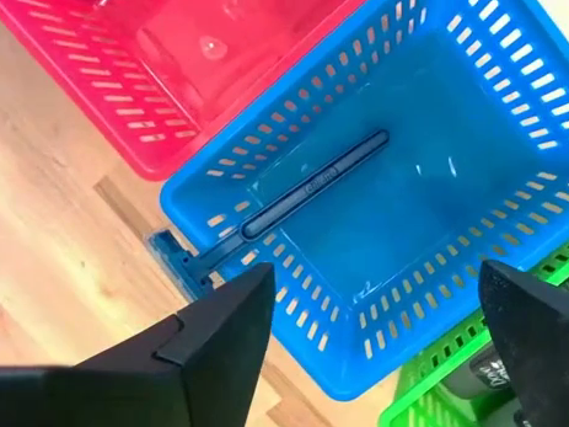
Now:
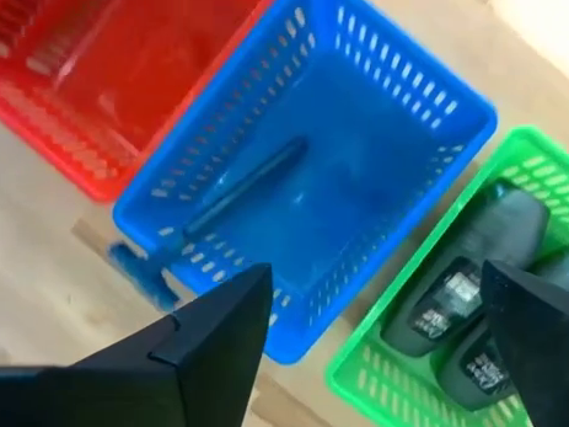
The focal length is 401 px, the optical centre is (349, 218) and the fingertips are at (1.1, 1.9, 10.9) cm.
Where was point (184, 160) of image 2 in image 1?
[251, 138]
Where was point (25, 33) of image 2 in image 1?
out of view
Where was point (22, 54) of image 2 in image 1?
out of view
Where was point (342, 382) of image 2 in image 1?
out of view
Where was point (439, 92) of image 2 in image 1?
out of view
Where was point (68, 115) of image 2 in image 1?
[110, 54]
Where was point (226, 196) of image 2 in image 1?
[295, 191]
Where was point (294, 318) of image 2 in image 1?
[345, 340]
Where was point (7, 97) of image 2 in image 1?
[37, 18]
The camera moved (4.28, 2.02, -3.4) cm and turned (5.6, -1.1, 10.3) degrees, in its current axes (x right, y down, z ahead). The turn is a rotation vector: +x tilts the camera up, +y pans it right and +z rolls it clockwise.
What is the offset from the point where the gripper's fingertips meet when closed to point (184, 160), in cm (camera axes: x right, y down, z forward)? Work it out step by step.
Same point in image 1: (251, 138)
Lens distortion: small
With the camera's turn undone = (251, 138) rotated by (-5.6, 1.1, -10.3) degrees = (251, 196)
Disparity in x = 251 - 184 = 67 px
Pixels from centre = 251 - 349 = -98 px
Depth = (focal length * move right - pixels from centre * move ahead) / disparity = (401 * 4.28 - (-98) * (-3.4)) / 67 = (1716.28 - 333.2) / 67 = 1383.08 / 67 = 20.6 cm
Right of the camera = (x - centre x) * depth / focal length = (184 - 349) * 20.6 / 401 = -8.5 cm
Down from the camera = (y - centre y) * depth / focal length = (160 - 218) * 20.6 / 401 = -3.0 cm
Offset = (right, down, depth) - fingertips = (-8.5, -3.0, 20.6) - (1.1, 1.9, 10.9) = (-9.6, -4.9, 9.7) cm
Would the fingertips close on that exact spot? no
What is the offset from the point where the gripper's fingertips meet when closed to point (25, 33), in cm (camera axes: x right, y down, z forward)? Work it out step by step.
Same point in image 1: out of view, so can't triangulate
Estimated depth: about 21.9 cm
Right of the camera: about -18.0 cm
Down from the camera: about -10.2 cm
Offset = (right, down, depth) - fingertips = (-18.0, -10.2, 21.9) - (1.1, 1.9, 10.9) = (-19.1, -12.1, 11.0) cm
Would the fingertips close on that exact spot? no
